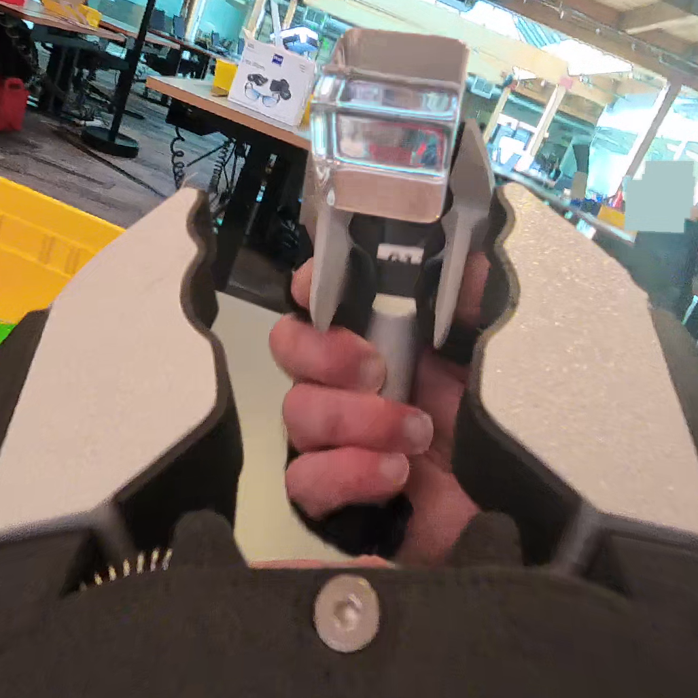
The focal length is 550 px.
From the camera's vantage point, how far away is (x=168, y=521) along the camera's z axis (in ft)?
0.241

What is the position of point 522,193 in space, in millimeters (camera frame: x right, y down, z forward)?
(38, -35, 114)

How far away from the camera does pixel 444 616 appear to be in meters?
0.055

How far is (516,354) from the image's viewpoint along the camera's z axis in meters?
0.082

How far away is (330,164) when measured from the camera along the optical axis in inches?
6.36

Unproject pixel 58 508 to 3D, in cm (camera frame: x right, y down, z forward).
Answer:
(-3.2, 1.6, 6.6)

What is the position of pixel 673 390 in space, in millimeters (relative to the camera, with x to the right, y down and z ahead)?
(44, 4, 77)

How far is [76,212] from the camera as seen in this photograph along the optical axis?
0.418 meters

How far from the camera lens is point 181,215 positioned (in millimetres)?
108

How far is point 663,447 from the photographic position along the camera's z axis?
0.233 feet

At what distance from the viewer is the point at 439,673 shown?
0.171 feet

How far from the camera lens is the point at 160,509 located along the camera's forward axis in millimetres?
72
